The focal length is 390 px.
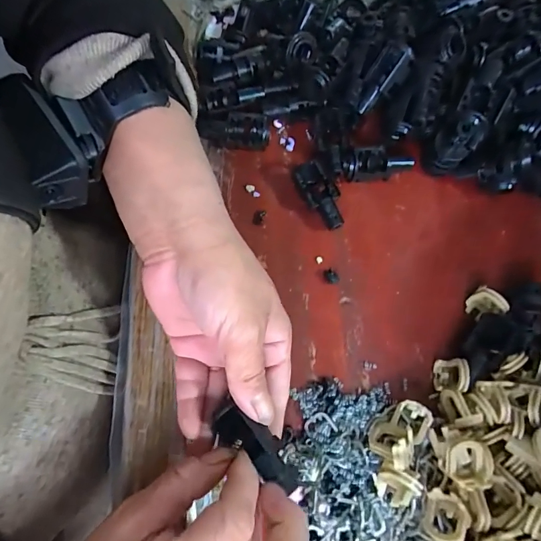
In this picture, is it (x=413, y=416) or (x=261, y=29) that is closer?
(x=413, y=416)

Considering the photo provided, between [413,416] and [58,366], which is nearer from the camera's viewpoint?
[58,366]

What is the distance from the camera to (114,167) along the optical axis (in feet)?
0.631

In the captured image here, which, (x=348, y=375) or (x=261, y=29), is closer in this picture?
(x=348, y=375)

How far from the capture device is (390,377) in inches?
10.29

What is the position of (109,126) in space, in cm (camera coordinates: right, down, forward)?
(-7.9, -7.1, 19.0)

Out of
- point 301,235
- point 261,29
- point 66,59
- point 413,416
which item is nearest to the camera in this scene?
point 66,59

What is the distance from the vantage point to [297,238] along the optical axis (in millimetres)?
293

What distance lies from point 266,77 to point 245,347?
24.1cm

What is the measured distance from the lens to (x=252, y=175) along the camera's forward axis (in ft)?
0.996

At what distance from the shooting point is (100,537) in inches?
6.37

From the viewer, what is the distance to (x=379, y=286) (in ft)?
0.930

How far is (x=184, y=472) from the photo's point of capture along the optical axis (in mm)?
177

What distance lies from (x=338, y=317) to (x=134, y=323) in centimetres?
13.9

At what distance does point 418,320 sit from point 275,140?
181 mm

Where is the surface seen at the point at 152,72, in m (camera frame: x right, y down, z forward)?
(-0.058, -0.097, 0.190)

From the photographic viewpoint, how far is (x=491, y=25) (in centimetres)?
31.3

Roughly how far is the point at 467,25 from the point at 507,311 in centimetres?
23.4

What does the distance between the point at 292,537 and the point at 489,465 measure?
0.134 m

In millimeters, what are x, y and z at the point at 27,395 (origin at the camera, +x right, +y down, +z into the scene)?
(-133, 68, 210)

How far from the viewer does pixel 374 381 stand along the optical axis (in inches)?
10.28

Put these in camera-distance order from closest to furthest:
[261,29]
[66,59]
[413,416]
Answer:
1. [66,59]
2. [413,416]
3. [261,29]

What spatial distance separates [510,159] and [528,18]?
0.129 meters
